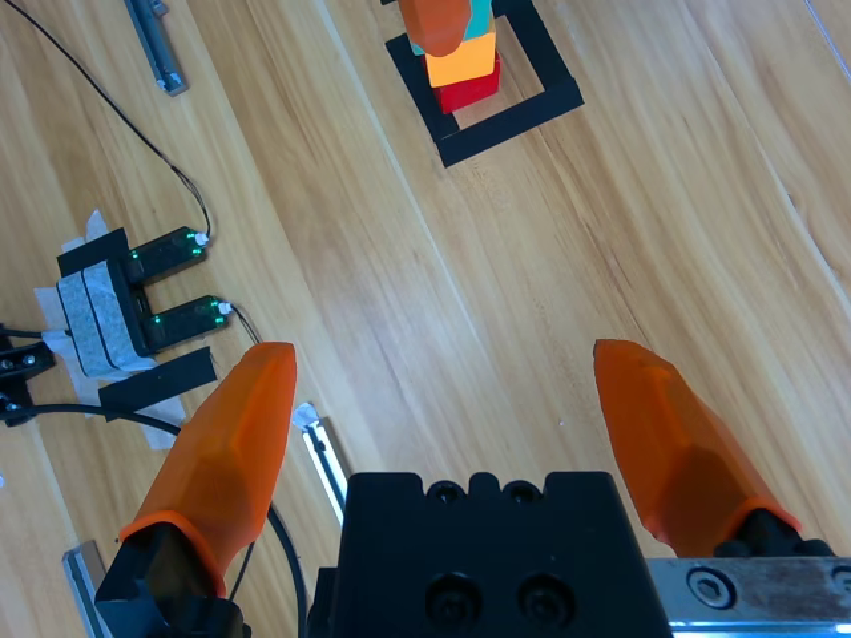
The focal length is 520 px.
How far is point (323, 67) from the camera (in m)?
0.37
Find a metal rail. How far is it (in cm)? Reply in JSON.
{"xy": [153, 45], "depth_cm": 36.6}
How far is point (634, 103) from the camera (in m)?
0.34
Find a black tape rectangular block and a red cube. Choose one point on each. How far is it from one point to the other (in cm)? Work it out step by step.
Black tape rectangular block: at (512, 120), depth: about 35.0 cm
Red cube: at (468, 87), depth: about 33.2 cm
Gap in the image plane: about 3.4 cm
Depth gap = 35.0 - 33.2 = 1.8 cm
Distance = sqrt(gap in the image plane^2 + depth gap^2) = sqrt(3.4^2 + 1.8^2) = 3.8 cm
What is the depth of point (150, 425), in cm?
36.3
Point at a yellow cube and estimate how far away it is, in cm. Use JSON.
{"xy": [464, 60], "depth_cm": 29.4}
